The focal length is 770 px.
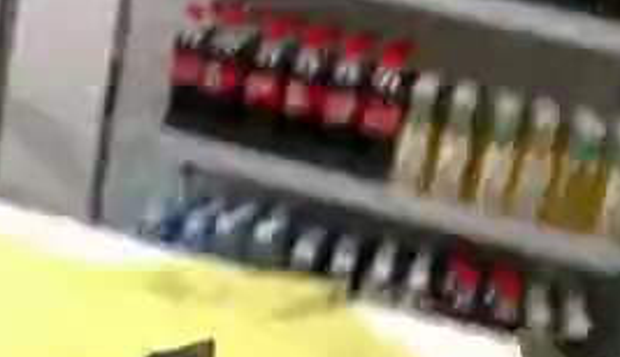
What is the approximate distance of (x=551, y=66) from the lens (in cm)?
131.3

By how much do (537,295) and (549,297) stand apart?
2.8cm

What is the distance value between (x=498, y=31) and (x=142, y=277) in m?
0.99

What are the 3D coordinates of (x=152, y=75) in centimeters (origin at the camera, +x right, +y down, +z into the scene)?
(-29.1, -19.1, 145.5)

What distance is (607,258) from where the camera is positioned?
1.24 metres

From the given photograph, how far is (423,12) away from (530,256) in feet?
1.55

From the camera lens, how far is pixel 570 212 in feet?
4.05

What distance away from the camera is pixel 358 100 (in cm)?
127.4

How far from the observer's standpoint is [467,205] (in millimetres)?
1251

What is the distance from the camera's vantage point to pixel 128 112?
1.46 m

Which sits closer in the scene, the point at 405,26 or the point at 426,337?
the point at 426,337

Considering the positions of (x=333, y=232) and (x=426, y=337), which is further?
(x=333, y=232)

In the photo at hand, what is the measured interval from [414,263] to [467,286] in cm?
10.2

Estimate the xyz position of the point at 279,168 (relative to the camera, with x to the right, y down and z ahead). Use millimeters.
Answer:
(-47, -16, 1254)

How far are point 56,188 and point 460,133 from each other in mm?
1372

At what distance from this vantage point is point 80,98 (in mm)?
2142

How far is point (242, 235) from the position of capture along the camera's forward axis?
4.569 ft

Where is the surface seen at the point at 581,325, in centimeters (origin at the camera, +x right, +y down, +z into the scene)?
(48.0, 26.0, 132.4)

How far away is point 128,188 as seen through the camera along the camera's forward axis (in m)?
1.46

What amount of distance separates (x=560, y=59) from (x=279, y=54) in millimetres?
484
